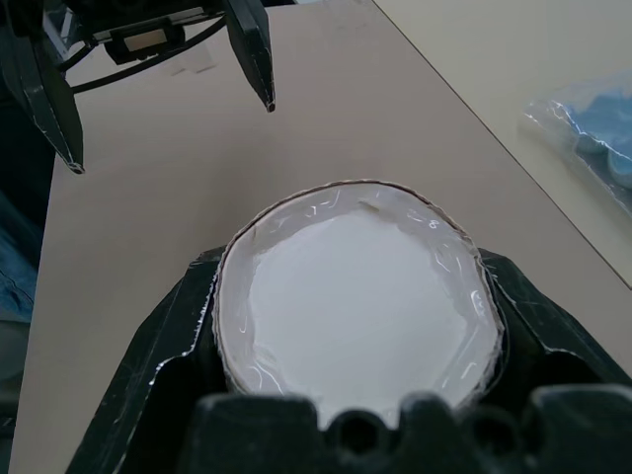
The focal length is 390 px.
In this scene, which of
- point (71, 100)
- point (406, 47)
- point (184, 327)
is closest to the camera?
point (184, 327)

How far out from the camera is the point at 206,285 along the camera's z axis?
0.07 m

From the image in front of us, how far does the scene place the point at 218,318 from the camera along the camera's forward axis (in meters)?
0.07

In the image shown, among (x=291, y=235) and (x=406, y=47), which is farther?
(x=406, y=47)

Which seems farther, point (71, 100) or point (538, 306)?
point (71, 100)

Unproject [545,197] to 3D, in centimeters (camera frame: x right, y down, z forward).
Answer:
(18.7, -2.6, 30.7)

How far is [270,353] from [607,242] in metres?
0.30

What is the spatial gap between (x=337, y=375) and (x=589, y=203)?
0.32 meters

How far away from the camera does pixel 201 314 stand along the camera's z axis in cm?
6.5

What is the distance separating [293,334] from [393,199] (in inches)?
1.35

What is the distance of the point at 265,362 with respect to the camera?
0.215 ft

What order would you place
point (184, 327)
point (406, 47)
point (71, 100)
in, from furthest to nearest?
point (406, 47)
point (71, 100)
point (184, 327)

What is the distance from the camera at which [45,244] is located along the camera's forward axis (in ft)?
0.99

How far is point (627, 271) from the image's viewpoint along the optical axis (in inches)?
10.32

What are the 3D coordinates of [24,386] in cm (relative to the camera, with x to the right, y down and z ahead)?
(-17.2, 9.4, 23.2)

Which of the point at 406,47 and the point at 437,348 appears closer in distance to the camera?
the point at 437,348

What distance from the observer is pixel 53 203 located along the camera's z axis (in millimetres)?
325

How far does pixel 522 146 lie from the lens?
346 mm

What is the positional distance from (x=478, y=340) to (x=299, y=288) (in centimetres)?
3.3

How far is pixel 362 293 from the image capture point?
0.07 meters

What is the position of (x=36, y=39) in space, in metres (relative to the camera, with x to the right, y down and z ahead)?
(-0.099, -0.069, 0.141)

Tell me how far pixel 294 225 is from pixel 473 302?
0.122 ft
